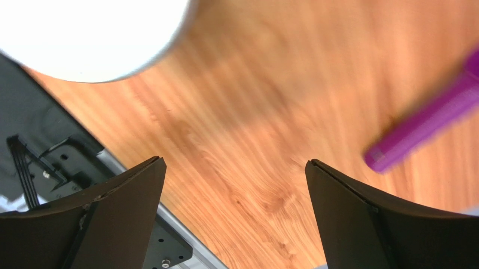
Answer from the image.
The off-center distance of the purple scoop from the gripper centerline is 18.9 centimeters to the right.
